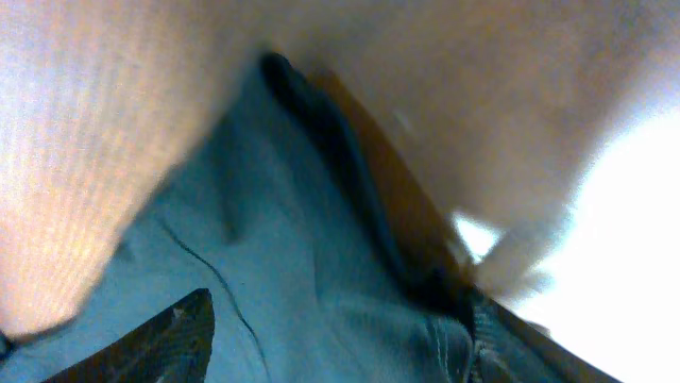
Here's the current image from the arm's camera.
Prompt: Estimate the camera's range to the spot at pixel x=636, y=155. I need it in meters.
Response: ~0.063 meters

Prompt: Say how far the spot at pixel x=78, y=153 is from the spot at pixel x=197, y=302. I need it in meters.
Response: ~0.073 meters

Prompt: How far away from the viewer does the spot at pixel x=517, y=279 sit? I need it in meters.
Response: ~0.087 meters

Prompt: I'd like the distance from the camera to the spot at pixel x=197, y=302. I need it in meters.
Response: ~0.091 meters

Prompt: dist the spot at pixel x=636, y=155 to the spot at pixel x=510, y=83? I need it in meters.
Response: ~0.027 meters

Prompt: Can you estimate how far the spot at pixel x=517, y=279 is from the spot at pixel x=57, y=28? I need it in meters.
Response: ~0.137 meters

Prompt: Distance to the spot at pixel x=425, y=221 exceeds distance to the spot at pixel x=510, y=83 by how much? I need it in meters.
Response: ~0.023 meters

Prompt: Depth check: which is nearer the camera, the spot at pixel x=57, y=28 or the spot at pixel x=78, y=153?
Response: the spot at pixel x=57, y=28

